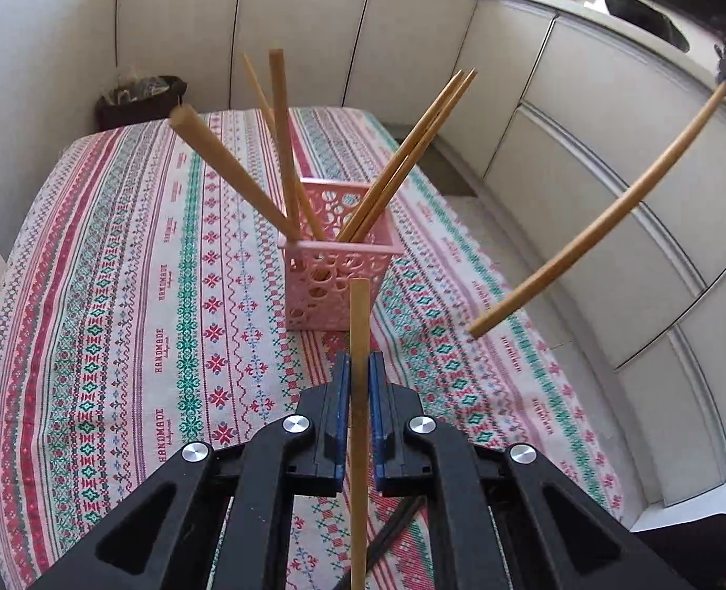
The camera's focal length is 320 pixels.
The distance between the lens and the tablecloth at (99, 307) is 22.4 cm.
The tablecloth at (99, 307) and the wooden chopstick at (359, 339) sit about 26.3 cm from each other.
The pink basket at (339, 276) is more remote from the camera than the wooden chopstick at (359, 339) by 9.6 cm.
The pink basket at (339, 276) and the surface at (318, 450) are 15.3 cm apart.
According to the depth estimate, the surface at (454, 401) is 25.2 cm from the camera.
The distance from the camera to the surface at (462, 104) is 99.8 cm.
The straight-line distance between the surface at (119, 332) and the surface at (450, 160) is 124.4 cm.
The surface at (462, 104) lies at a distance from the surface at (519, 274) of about 65.6 cm.
